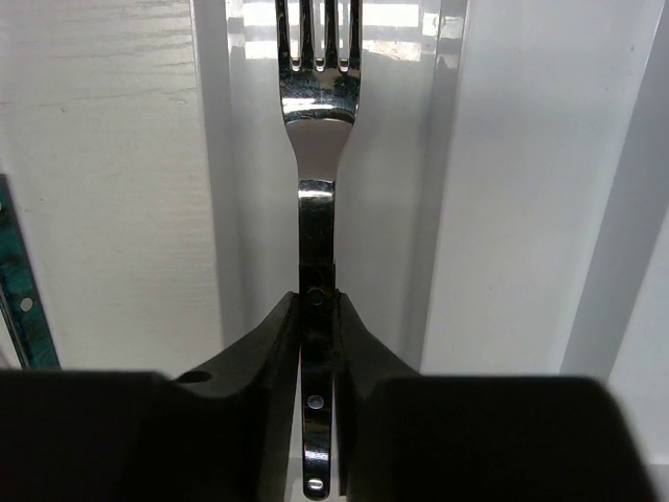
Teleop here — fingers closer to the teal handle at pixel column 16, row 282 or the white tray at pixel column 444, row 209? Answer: white tray
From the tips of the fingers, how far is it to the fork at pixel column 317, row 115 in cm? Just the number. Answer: 6.6
